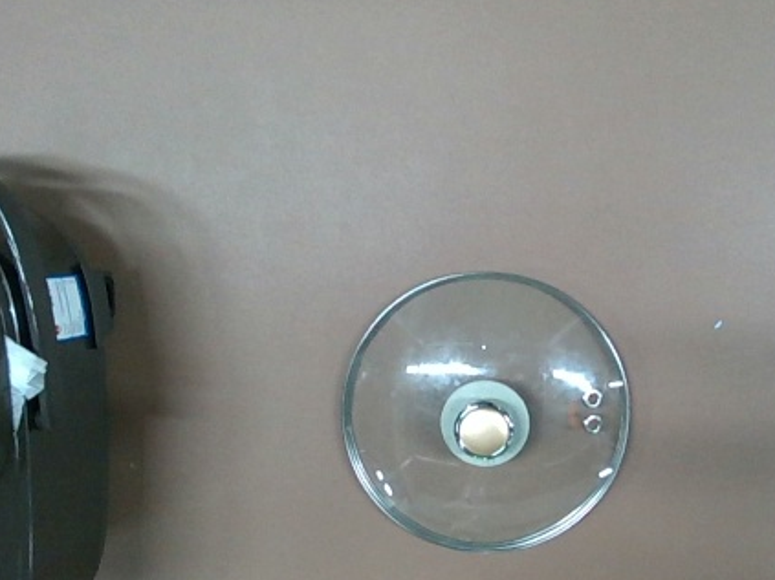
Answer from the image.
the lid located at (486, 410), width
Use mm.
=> 241 millimetres
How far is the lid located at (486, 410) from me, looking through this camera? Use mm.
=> 547 millimetres
